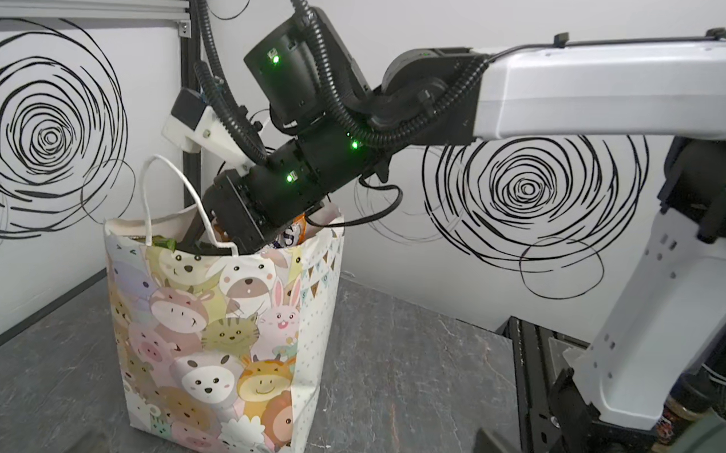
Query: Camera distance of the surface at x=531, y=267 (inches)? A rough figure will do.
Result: It's roughly 30 inches from the lens.
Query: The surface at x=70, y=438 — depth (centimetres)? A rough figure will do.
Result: Somewhere near 40 centimetres.
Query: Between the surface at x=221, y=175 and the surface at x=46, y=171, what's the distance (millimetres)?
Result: The distance is about 441 millimetres.
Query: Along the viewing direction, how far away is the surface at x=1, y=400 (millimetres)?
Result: It's roughly 407 millimetres from the lens.
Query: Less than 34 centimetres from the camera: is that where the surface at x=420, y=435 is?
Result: No.
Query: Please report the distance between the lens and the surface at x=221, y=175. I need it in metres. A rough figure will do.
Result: Approximately 0.29 metres.
